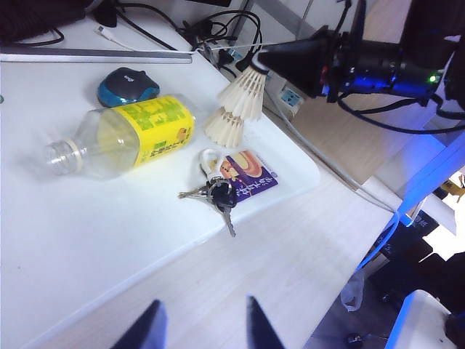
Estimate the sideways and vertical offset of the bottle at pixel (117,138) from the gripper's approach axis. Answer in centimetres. left: 10.6 cm / down: 4.0 cm
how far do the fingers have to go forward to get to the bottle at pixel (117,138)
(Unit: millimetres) 221 mm
